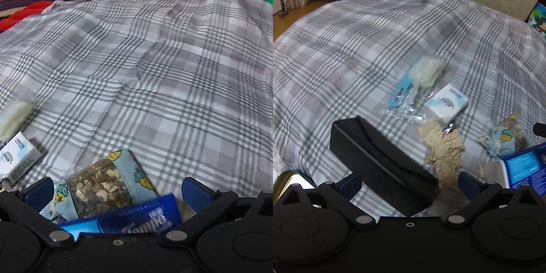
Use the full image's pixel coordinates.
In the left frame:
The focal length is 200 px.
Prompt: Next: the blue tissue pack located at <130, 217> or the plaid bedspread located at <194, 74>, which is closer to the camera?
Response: blue tissue pack

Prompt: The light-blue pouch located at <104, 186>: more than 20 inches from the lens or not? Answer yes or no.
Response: No.

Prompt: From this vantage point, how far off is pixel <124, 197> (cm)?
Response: 21.3

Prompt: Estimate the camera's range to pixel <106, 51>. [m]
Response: 0.421

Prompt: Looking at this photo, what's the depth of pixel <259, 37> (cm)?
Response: 37.6

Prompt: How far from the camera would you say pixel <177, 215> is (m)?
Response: 0.168

